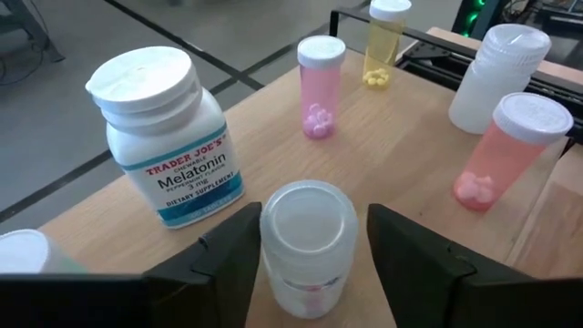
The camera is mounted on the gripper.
(1) If you stuck a marker halfway between the salmon-pink vial @ (505, 150) and the white cap @ (308, 232), which side of the marker would the salmon-pink vial @ (505, 150) be on, left or right? Return JSON.
Solution: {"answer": "right"}
(2) Measuring horizontal pixel position from the image's left edge, is the plain white bottle @ (497, 65) farther from that edge than the pink vial @ (321, 87)? Return JSON.
Solution: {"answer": "yes"}
(3) If I poke the salmon-pink vial @ (505, 150) on its right side, will it slide toward the centre of the photo? Return JSON.
Solution: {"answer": "yes"}
(4) Which of the two gets the smaller horizontal pixel coordinate, the pink vial @ (321, 87) or the plain white bottle @ (497, 65)? Return JSON.
Solution: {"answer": "the pink vial"}
(5) Which half of the photo could you skip when looking for the yellow vial @ (386, 40), right or left? Return JSON.
Solution: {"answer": "left"}
(6) Would a camera move just long enough to touch the yellow vial @ (386, 40) be too short to touch the white cap @ (308, 232)? Return JSON.
Solution: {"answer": "no"}
